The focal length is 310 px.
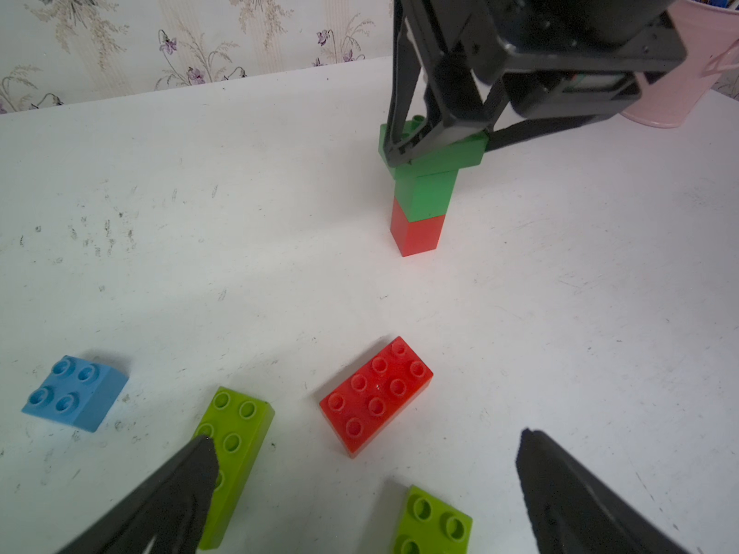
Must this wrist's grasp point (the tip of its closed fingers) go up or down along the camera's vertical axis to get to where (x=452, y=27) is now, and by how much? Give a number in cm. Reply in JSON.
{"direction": "up", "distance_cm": 13.0}

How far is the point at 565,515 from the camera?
76mm

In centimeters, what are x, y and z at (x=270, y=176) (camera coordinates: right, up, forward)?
(-10.2, 9.7, 31.8)

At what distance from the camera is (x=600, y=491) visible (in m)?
0.069

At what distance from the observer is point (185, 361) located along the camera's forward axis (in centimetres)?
20.8

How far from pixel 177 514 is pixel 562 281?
27.6 cm

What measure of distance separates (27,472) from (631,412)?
35.4 centimetres

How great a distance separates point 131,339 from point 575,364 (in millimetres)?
306

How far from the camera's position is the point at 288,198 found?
30.0 cm

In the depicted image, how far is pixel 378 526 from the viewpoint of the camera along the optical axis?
0.162 m

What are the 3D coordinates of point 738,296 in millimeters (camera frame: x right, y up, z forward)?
(303, -15, 253)

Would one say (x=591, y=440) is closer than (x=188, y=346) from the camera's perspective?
Yes

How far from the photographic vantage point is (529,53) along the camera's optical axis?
9.1 centimetres

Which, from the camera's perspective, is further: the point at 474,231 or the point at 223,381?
the point at 474,231

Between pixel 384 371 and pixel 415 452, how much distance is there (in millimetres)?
47

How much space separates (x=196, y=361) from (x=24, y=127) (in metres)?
0.374

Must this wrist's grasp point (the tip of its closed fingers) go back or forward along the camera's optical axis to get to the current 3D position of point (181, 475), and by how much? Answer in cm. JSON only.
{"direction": "back", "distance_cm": 1.7}

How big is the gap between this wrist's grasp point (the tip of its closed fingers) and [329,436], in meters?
0.100

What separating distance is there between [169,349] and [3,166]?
0.295m

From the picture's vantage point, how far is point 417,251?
26.5 centimetres

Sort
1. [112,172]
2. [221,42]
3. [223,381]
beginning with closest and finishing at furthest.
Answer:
[223,381] < [112,172] < [221,42]

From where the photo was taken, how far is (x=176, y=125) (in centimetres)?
36.4

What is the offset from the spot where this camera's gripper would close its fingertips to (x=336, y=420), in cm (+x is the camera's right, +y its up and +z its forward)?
(-1.9, -2.5, 7.7)

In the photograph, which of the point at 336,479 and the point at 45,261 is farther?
the point at 45,261

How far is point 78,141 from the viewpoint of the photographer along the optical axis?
0.340m

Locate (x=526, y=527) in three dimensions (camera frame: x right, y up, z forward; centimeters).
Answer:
(8.2, -12.3, 16.4)

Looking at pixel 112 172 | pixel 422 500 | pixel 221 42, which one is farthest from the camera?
pixel 221 42
